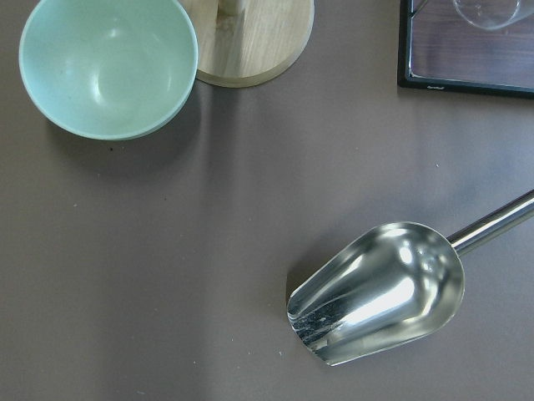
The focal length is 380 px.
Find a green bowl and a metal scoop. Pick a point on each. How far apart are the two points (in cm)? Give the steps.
Green bowl: pixel (108, 67), depth ~ 38.8 cm
Metal scoop: pixel (392, 288), depth ~ 35.3 cm
Gap across the image ~ 34.9 cm
Depth gap = 38.8 - 35.3 = 3.5 cm
Total distance = sqrt(gap across the image**2 + depth gap**2) = sqrt(34.9**2 + 3.5**2) = 35.1 cm
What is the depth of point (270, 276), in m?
0.38
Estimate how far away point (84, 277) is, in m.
0.37
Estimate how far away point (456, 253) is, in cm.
34.3
